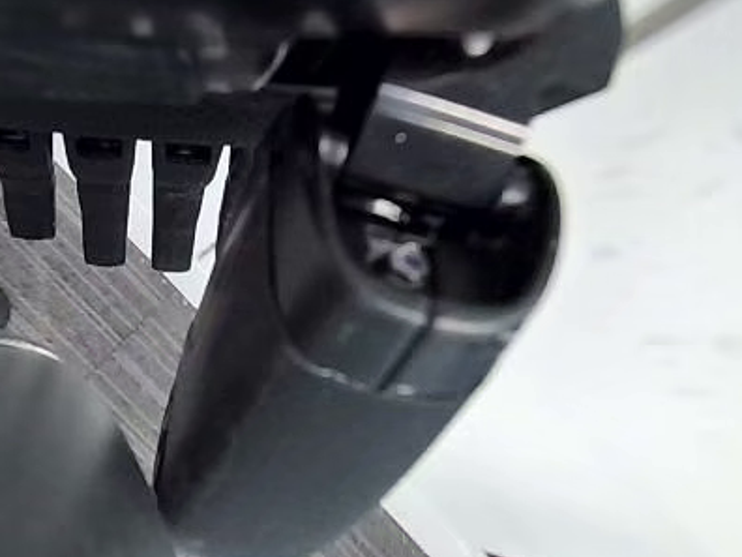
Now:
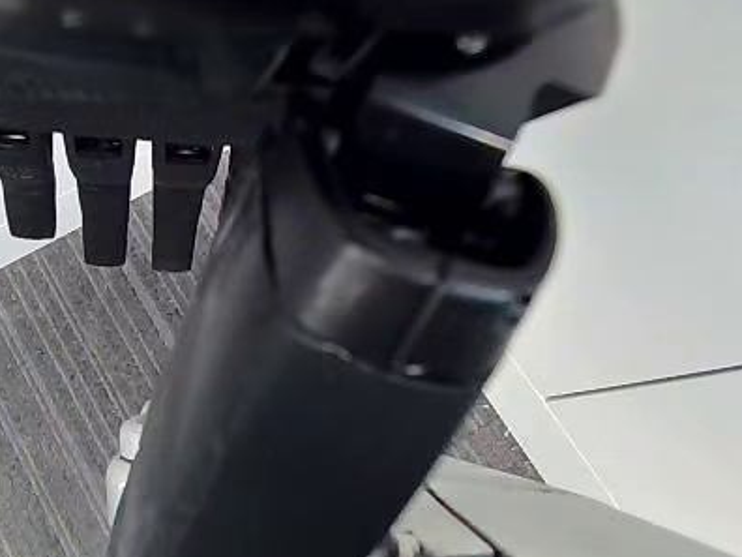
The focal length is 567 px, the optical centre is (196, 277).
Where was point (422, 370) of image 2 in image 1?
on the gripper
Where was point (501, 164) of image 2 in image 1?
on the gripper
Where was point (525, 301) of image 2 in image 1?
on the gripper
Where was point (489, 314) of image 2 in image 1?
on the gripper
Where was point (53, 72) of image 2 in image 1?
on the gripper
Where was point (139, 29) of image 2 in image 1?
on the gripper
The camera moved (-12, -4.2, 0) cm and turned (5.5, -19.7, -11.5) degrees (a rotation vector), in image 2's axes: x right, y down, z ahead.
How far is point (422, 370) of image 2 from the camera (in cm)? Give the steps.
Match in image 1: it moves with the camera, so can't triangulate
Estimated depth ≈ 5.0 cm
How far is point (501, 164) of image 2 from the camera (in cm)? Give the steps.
Match in image 1: it moves with the camera, so can't triangulate
Estimated depth ≈ 5.8 cm
